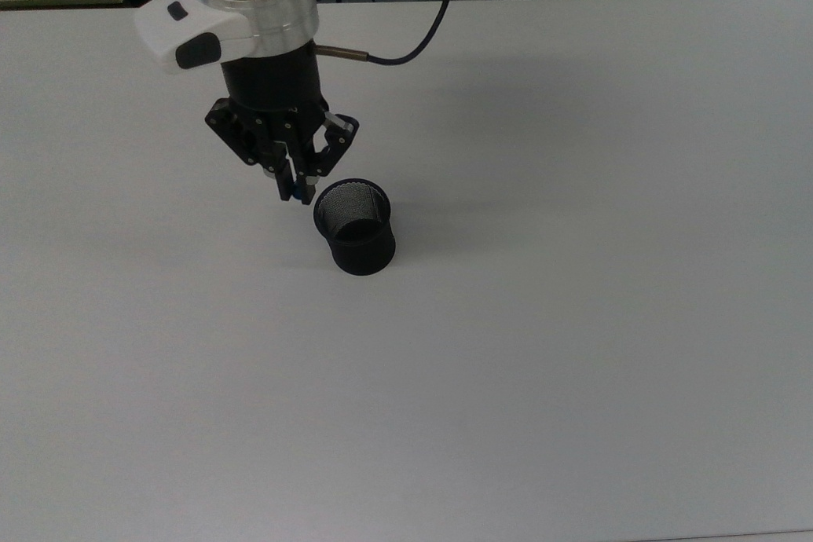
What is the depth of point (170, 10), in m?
0.50
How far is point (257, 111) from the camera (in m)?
0.56
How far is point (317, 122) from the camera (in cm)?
59.7
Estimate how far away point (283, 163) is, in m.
0.66
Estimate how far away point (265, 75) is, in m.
0.54
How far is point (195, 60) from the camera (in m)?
0.50
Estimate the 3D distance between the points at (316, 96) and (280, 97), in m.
0.04
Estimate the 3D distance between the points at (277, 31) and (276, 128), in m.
0.12
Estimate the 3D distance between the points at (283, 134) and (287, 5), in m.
0.13
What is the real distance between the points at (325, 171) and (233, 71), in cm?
12.7
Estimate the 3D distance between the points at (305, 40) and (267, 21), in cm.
3.7
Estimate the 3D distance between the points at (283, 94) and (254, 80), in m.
0.02
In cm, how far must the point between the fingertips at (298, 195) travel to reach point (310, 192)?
2.3
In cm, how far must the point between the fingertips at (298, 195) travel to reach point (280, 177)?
3.3
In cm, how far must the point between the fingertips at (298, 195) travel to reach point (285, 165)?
3.6
